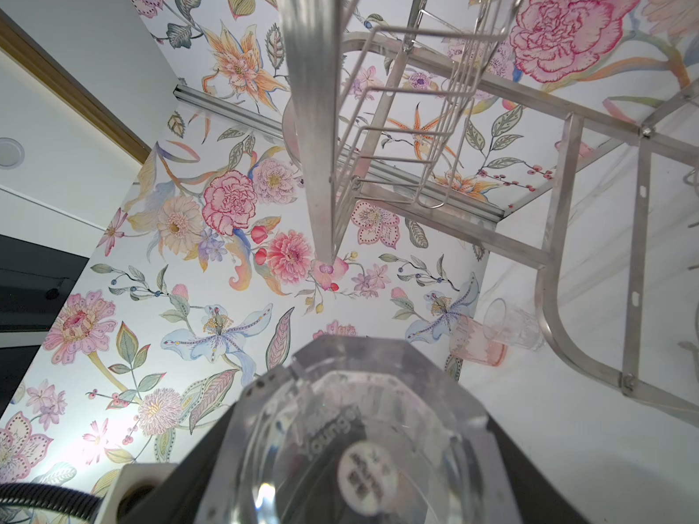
Is the spot at (x=234, y=56) or is the spot at (x=504, y=356) the farther one from the camera? The spot at (x=234, y=56).
At what distance from the camera does the spot at (x=679, y=86) appear? Report lengths in metres. Roughly is fine. About 0.37m.
Find the distance between the spot at (x=369, y=291) and the spot at (x=504, y=356). Report lengths in metres. Roughly is fine. About 0.34m.
What's the camera's distance to the spot at (x=408, y=154)? Report lengths in metres. Roughly is fine. About 0.73m.
Tell me the distance between the spot at (x=234, y=56) and the spot at (x=203, y=198). Report lengths in metres. Roughly is fine. About 0.34m.
Quick sanity check: the spot at (x=75, y=426) more than 0.28m out from the camera? Yes or no? Yes.
how far is the spot at (x=679, y=86) from the spot at (x=408, y=154) in real life
Report lengths in metres. Roughly is fine. About 0.46m.
Does the spot at (x=203, y=198) lie beyond 0.4m of the camera? Yes or no? Yes.
